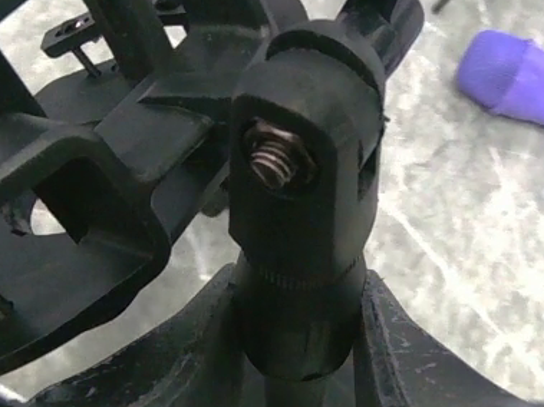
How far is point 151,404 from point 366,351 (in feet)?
0.123

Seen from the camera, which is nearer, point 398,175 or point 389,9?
point 389,9

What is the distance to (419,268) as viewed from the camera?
13.23 inches

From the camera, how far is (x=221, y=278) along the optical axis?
0.135m

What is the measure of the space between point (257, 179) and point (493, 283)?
0.904 feet

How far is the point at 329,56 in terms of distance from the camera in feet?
0.307

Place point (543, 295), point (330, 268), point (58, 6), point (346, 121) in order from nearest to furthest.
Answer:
point (346, 121)
point (330, 268)
point (543, 295)
point (58, 6)

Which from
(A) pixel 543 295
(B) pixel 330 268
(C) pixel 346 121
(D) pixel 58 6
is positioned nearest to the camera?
(C) pixel 346 121

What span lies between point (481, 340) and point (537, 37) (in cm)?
23.2

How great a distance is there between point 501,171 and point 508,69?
6.2 cm

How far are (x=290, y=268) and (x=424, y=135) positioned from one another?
0.946 feet

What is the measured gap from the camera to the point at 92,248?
0.128 meters

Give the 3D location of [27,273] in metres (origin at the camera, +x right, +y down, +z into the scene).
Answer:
(-0.049, 0.014, 0.131)

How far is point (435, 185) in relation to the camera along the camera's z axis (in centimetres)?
36.2

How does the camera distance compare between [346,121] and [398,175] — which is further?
[398,175]

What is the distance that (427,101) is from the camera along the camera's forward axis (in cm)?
38.9

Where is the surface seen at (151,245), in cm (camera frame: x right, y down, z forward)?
(-2.2, 0.8, 12.0)

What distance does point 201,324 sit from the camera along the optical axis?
105 millimetres

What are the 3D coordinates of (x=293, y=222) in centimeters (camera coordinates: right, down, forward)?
(0.4, 0.3, 10.1)

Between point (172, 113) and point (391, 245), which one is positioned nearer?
point (172, 113)

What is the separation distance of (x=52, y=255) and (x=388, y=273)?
9.09 inches

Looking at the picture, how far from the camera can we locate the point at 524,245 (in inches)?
13.76

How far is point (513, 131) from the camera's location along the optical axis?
38.6cm
